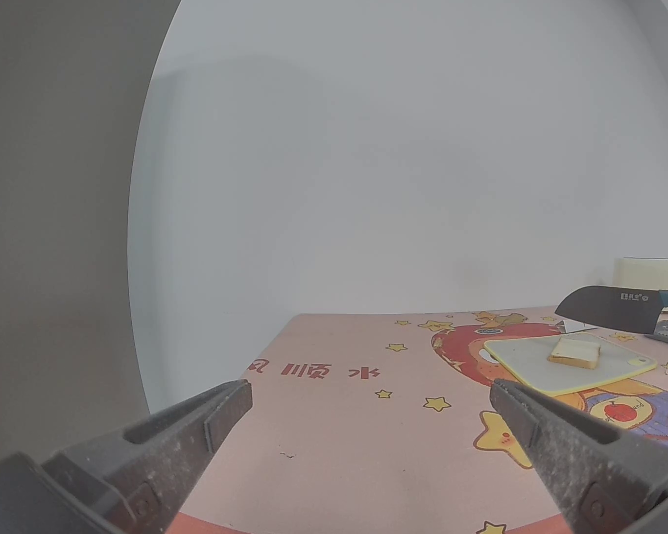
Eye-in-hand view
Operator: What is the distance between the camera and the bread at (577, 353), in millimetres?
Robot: 279
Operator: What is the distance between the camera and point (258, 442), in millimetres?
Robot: 204
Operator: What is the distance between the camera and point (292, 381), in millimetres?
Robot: 322
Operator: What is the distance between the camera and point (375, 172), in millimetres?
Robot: 651
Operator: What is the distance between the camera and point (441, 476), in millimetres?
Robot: 151
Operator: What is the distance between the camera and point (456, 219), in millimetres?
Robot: 643
